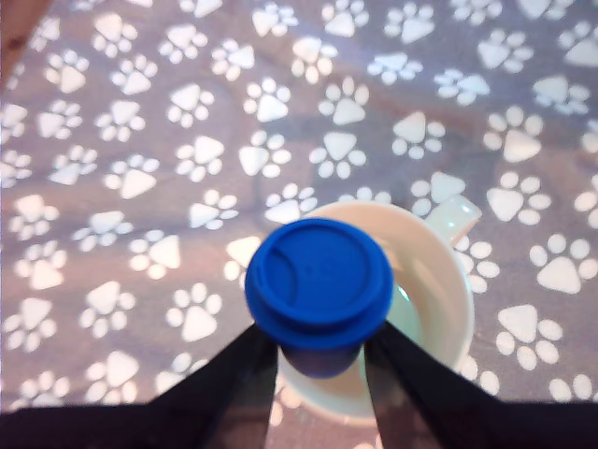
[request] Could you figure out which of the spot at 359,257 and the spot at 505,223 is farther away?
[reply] Comparing how far the spot at 359,257 and the spot at 505,223 are from the camera, the farther is the spot at 505,223.
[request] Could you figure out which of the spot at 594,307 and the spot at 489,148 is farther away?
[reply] Comparing how far the spot at 594,307 and the spot at 489,148 are from the camera, the farther is the spot at 489,148.
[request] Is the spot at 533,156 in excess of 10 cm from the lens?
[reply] yes
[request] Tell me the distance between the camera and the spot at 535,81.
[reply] The range from the camera to the spot at 535,81 is 26.2 cm.
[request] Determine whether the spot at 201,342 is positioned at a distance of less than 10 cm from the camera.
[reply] no
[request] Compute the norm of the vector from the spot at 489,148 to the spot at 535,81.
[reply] The spot at 489,148 and the spot at 535,81 are 5.4 cm apart.
